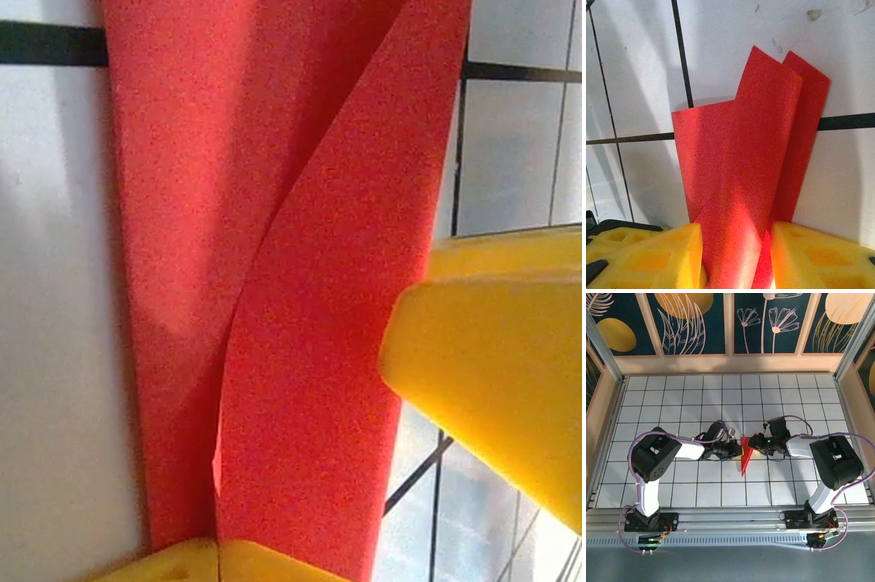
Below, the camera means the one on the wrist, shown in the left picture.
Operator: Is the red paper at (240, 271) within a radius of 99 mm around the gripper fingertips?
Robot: Yes
